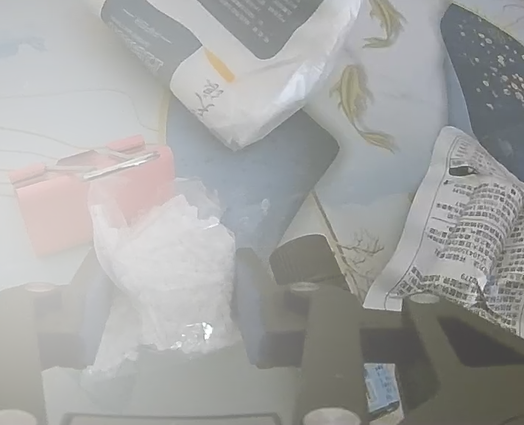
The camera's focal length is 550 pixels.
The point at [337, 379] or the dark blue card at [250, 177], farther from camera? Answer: The dark blue card at [250, 177] is further.
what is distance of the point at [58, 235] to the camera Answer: That's 16.6 cm.
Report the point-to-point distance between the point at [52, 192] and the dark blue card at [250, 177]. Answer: The distance is about 7.9 cm.
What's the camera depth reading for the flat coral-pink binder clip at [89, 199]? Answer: It's 14.8 cm away.
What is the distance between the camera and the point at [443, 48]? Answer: 28.3 cm from the camera.
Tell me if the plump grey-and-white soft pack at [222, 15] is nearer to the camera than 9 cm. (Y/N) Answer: N.
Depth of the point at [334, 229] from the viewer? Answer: It's 20.6 cm away.
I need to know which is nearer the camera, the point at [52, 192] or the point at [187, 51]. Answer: Pretty sure it's the point at [52, 192].
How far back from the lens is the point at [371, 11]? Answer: 28.6 cm or so.
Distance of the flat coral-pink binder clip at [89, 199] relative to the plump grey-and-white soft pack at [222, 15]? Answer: 10.4 cm or so.
